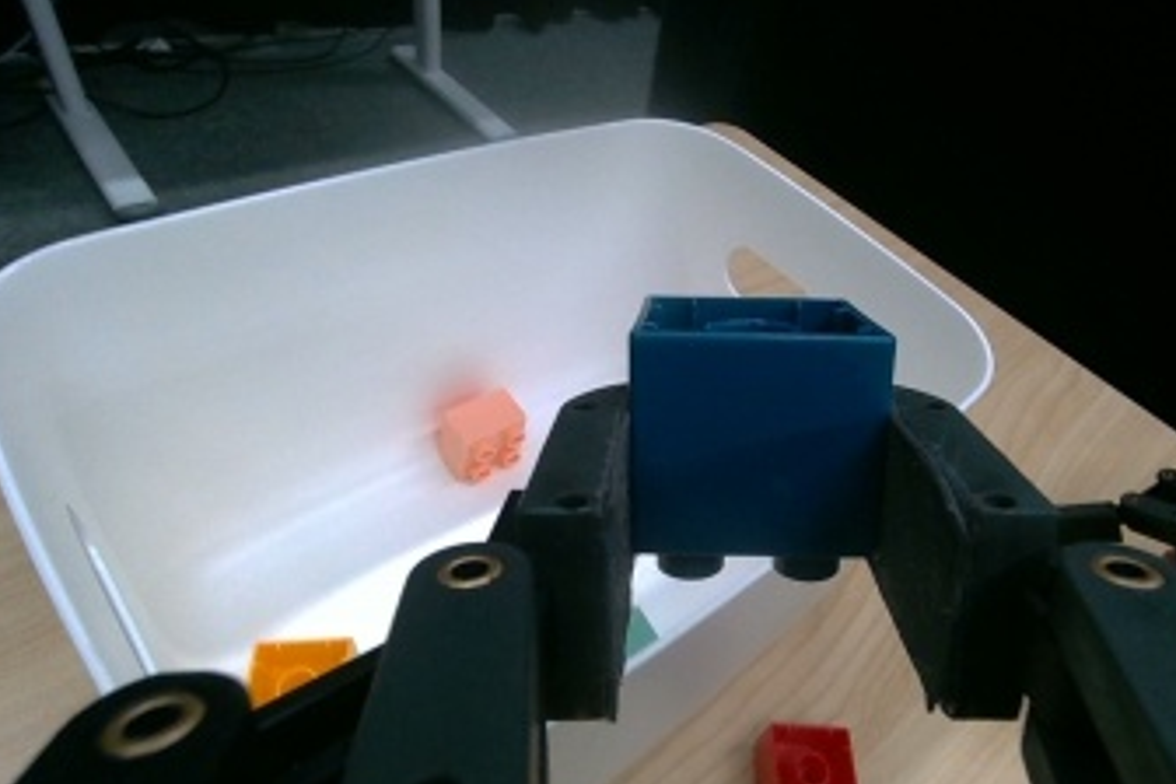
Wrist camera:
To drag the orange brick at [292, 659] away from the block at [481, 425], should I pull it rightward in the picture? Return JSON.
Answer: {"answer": "no"}
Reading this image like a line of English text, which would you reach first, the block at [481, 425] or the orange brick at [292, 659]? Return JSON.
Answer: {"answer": "the orange brick"}
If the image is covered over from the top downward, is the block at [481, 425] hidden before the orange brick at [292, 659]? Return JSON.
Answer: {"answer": "yes"}
